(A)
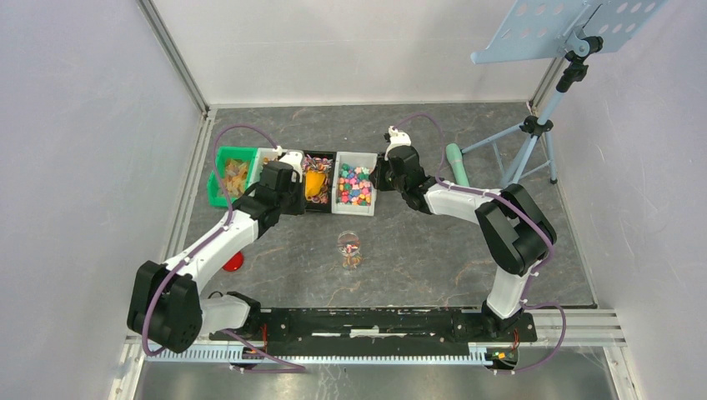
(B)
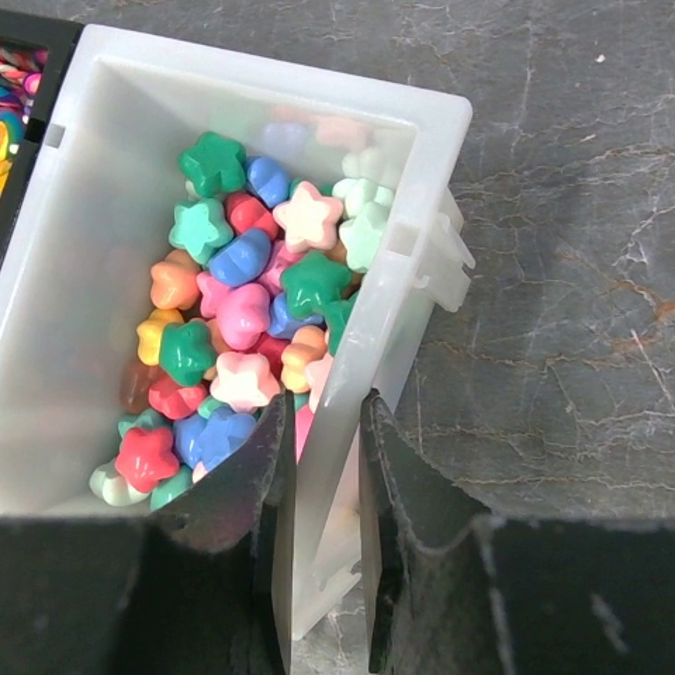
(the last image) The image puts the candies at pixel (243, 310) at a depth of 8 inches.
